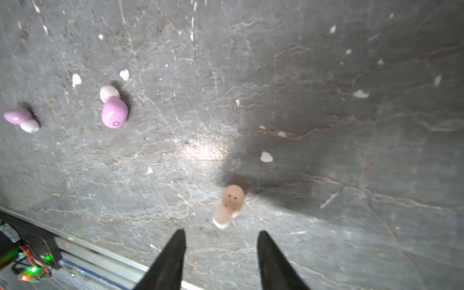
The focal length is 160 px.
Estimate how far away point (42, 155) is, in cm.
18.3
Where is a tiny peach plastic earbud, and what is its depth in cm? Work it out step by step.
Location: (234, 194)
Edges: (221, 203), (239, 212)
Size in pixels = sqrt((239 - 221)**2 + (212 - 203)**2) = 20 px
True size ~ 1.3 cm
Distance = focal length * true size / size in pixels = 160 * 1.3 / 20 = 10.4 cm
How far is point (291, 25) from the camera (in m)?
0.08
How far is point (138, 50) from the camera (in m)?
0.11
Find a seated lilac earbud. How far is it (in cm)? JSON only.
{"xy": [115, 111], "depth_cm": 11.4}
